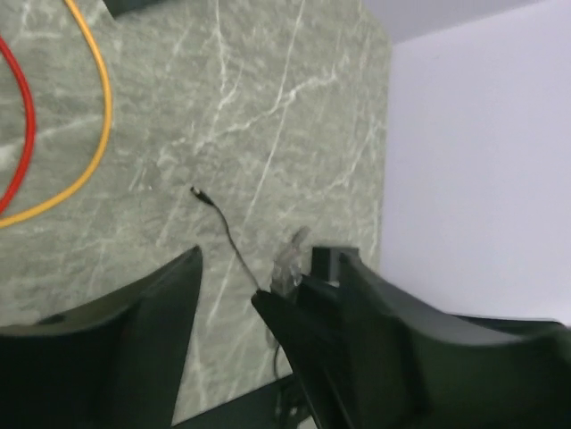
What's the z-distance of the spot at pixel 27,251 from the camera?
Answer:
Its depth is about 271 millimeters.
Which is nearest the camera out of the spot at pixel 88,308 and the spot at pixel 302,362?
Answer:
The spot at pixel 88,308 is nearer.
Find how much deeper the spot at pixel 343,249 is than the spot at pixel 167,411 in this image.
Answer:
It's 489 millimeters deeper.
